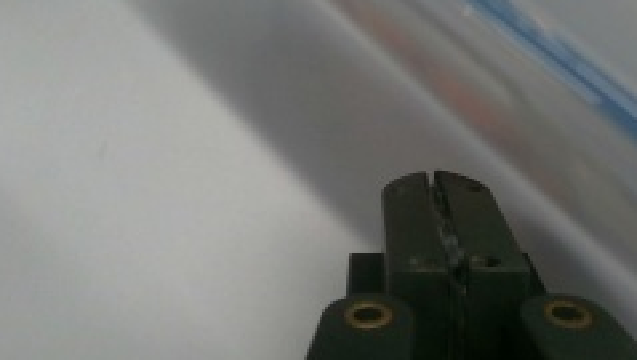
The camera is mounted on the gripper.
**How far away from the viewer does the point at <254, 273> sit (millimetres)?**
124

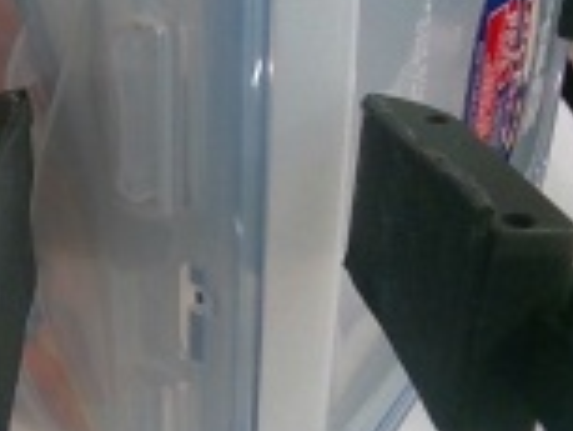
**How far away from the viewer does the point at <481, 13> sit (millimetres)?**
191

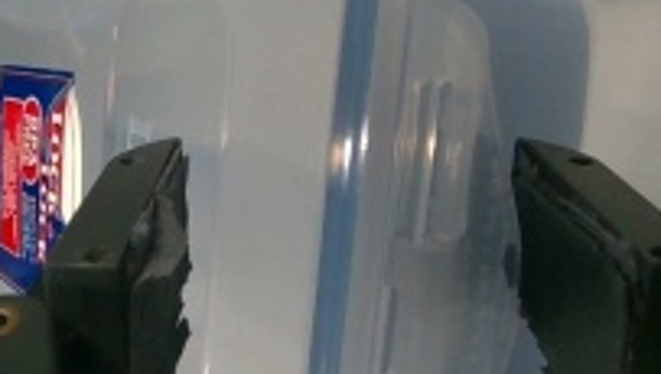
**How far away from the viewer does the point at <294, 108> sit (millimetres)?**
89

